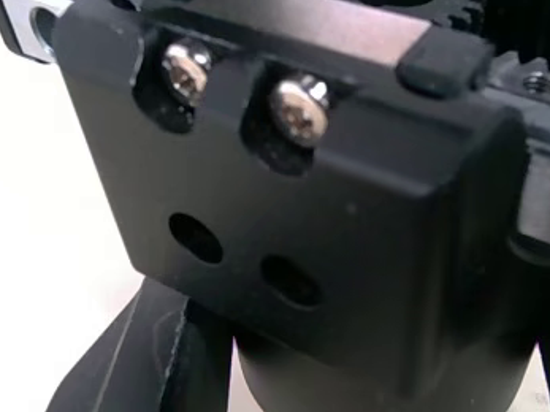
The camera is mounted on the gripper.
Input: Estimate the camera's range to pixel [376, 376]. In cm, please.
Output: The depth is 6.1 cm.
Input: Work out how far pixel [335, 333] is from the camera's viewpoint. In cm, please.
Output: Somewhere near 6.0 cm.
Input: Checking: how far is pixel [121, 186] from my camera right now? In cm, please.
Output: Depth: 6.5 cm.
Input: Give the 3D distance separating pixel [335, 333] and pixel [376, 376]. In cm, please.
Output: Close to 0.6 cm.
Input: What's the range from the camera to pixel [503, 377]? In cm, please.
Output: Looks like 7.8 cm.
